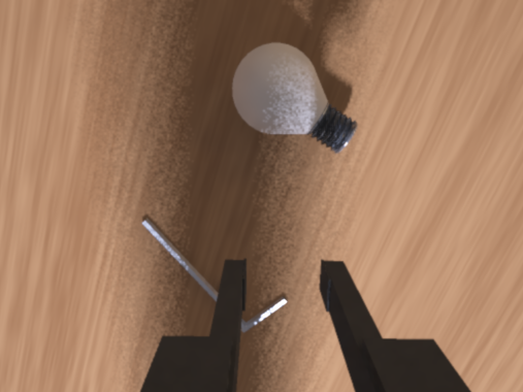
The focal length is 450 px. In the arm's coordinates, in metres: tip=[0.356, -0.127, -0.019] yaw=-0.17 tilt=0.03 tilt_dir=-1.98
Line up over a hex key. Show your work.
Hex key: at (202, 280)
Spot straight below the gripper: (277, 218)
Gap right in the image ≈ -0.041 m
Gap up in the image ≈ -0.034 m
Image right, in the arm's axes = (cos(yaw), sin(yaw)) = (cos(-0.17), sin(-0.17)) = (0.986, -0.169)
Image up, in the arm's axes = (-sin(yaw), cos(yaw)) = (0.169, 0.986)
Move = gap right × image right + gap up × image up = -0.041 × (0.986, -0.169) + (-0.034) × (0.169, 0.986) = (-0.046, -0.027) m
Goal = tip + move = (0.356, -0.127) + (-0.046, -0.027) = (0.310, -0.154) m
Length of the move = √((-0.046)² + (-0.027)²) = 0.053 m
Lined up already (within 0.02 m)? 0.053 ≥ 0.02, so no
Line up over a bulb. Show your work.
Bulb: at (288, 97)
Spot straight below the gripper: (277, 218)
Gap right in the image ≈ 0.002 m
Gap up in the image ≈ 0.062 m
Image right, in the arm's axes = (cos(yaw), sin(yaw)) = (cos(-0.17), sin(-0.17)) = (0.986, -0.169)
Image up, in the arm's axes = (-sin(yaw), cos(yaw)) = (0.169, 0.986)
Move = gap right × image right + gap up × image up = 0.002 × (0.986, -0.169) + 0.062 × (0.169, 0.986) = (0.012, 0.061) m
Goal = tip + move = (0.356, -0.127) + (0.012, 0.061) = (0.368, -0.066) m
Length of the move = √(0.012² + 0.061²) = 0.062 m
Lined up already (within 0.02 m)? 0.062 ≥ 0.02, so no
